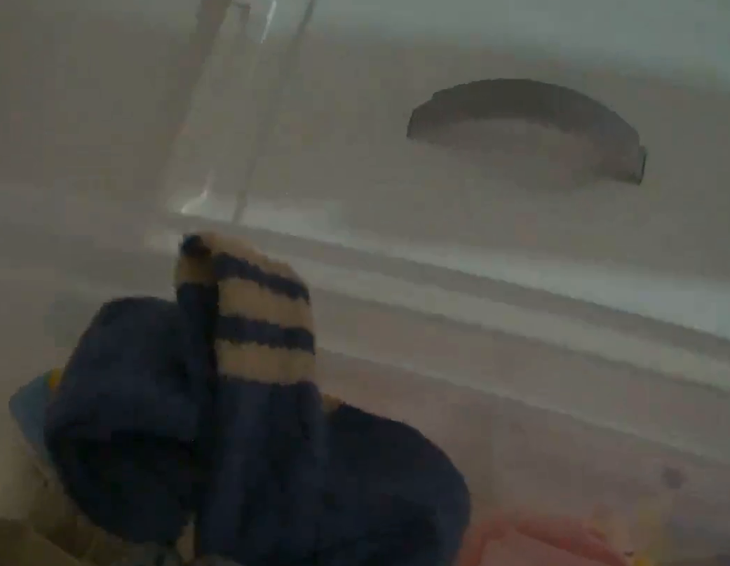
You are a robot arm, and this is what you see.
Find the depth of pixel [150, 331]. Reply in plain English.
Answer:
About 4.9 inches from the camera.
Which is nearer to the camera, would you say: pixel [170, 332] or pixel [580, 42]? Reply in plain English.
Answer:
Pixel [170, 332] is in front.
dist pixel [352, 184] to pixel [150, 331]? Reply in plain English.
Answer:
That's roughly 11.8 inches.
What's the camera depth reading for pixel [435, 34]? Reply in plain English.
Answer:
Looks like 17.6 inches.
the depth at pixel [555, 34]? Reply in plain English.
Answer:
Close to 17.5 inches.
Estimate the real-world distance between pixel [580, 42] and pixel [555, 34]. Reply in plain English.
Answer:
The distance is about 0.6 inches.
